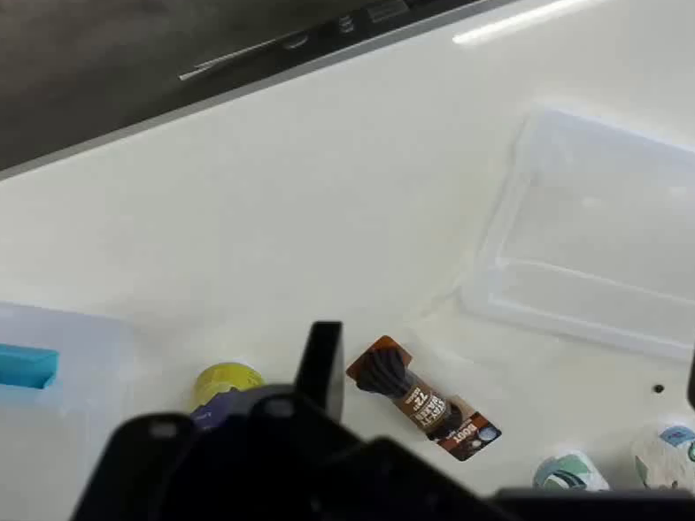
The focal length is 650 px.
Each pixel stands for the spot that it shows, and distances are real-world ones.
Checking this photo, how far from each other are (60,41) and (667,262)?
1.110 meters

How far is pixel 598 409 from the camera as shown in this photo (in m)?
0.551

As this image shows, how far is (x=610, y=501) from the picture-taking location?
92mm

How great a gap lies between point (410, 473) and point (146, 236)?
1.333 feet

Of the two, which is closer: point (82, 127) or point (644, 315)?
point (644, 315)

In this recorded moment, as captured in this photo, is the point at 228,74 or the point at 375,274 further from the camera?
the point at 228,74

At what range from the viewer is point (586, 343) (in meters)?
0.520

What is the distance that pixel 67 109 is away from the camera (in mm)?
1251

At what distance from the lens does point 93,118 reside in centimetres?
125.9

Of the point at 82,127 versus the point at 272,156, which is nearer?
the point at 272,156

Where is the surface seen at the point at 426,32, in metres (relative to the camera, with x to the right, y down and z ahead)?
(0.051, -0.146, 0.416)

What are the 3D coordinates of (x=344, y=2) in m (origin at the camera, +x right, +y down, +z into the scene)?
(-0.003, -0.468, 1.195)

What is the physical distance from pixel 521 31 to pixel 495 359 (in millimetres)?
253

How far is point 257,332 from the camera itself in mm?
501

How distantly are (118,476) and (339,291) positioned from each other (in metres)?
0.393

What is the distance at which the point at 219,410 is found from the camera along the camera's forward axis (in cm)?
45.6

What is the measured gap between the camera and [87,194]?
0.451 meters
